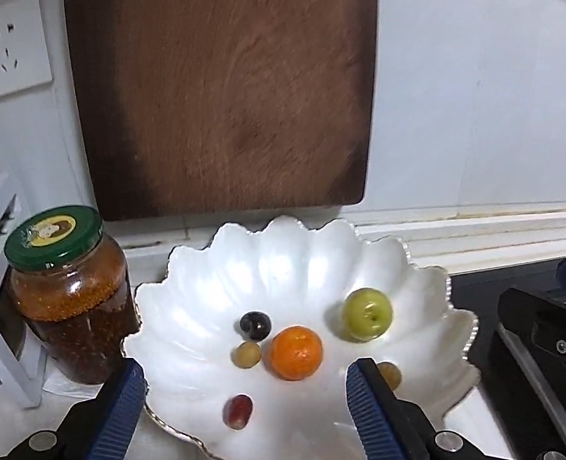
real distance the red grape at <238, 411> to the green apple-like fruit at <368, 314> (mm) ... 139
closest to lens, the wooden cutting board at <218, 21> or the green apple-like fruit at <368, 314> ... wooden cutting board
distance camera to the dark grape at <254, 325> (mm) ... 342
